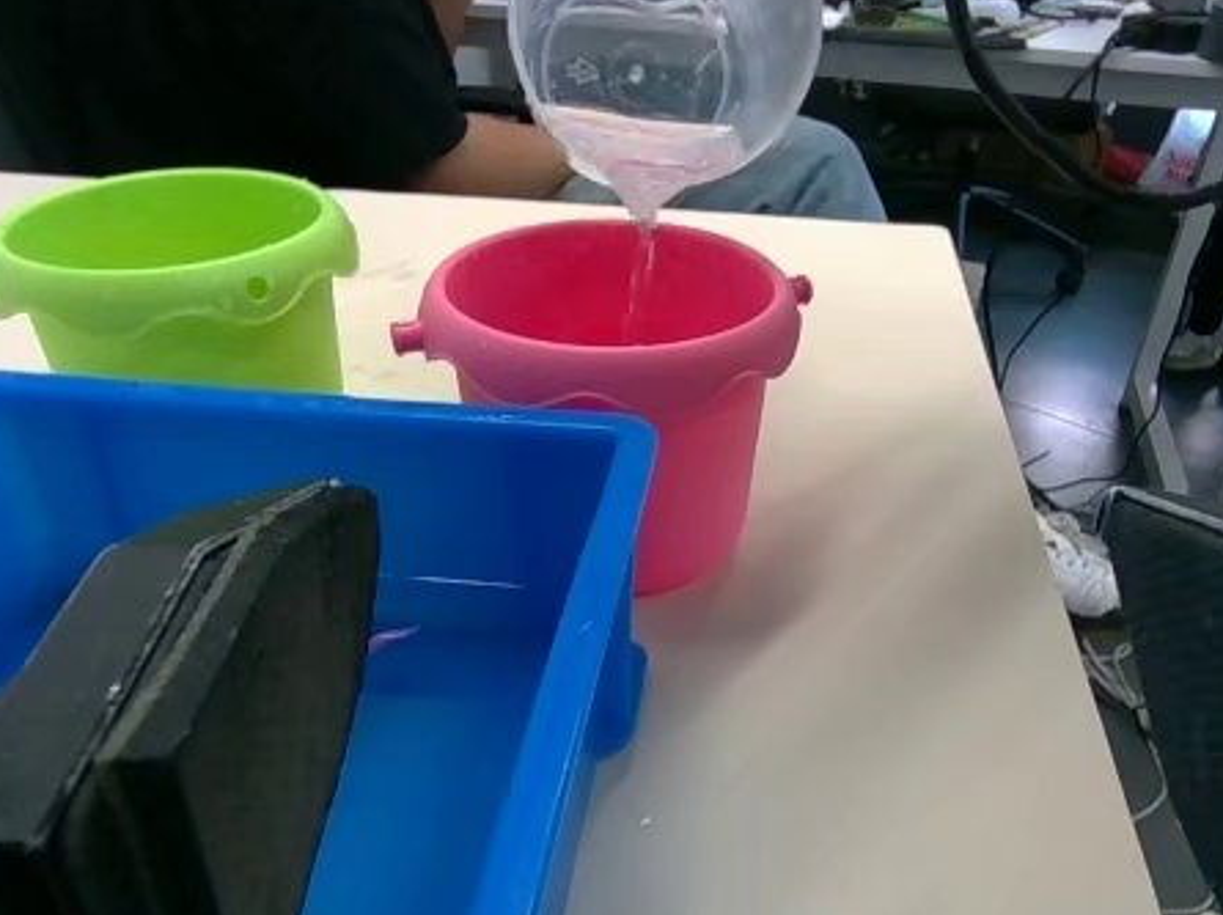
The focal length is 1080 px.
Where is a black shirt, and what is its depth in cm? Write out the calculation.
Position in the image: (273, 42)
Edge pixels: (64, 53), (446, 53)
Size in the image = 446 - 64 = 382 px
Actual size ≈ 30.2 cm
Distance from the camera = focal length * actual size / size in the image = 1080 * 30.2 / 382 = 85.4 cm
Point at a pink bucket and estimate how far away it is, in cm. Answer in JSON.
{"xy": [699, 369], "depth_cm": 29.2}
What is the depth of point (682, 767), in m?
0.288
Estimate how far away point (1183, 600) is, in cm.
8.4
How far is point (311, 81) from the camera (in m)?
0.860
